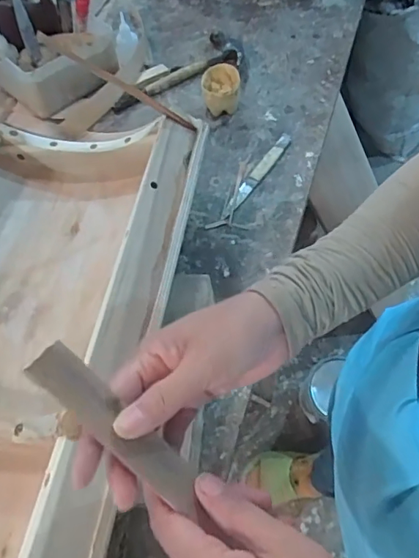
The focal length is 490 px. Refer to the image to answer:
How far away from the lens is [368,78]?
60.44 inches

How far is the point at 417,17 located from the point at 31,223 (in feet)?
4.197

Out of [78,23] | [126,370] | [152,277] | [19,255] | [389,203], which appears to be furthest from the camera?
[78,23]

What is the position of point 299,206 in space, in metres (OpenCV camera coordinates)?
(0.119, -0.097, 0.627)

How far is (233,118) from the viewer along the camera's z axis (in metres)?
0.718

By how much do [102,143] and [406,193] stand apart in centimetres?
40.7

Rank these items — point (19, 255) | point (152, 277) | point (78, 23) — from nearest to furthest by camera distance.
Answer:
1. point (152, 277)
2. point (19, 255)
3. point (78, 23)

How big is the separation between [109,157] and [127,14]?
1.319 ft

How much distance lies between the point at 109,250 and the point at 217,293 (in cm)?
13.3

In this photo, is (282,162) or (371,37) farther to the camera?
(371,37)

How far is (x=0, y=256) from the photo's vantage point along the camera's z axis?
607 millimetres

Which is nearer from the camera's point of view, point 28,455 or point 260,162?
point 28,455

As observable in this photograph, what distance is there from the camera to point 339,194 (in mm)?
1209

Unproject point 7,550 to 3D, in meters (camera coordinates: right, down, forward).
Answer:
(-0.158, 0.212, 0.438)

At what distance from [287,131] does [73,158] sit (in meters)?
0.301

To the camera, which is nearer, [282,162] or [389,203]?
[389,203]

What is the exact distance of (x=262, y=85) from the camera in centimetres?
75.3

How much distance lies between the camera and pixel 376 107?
1606mm

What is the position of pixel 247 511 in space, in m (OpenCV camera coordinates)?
(0.022, 0.123, 0.280)

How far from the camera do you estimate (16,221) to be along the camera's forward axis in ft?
2.064

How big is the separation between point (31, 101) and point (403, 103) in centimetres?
132.8

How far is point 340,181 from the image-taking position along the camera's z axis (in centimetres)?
118.9

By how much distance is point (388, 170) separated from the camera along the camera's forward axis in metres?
1.739
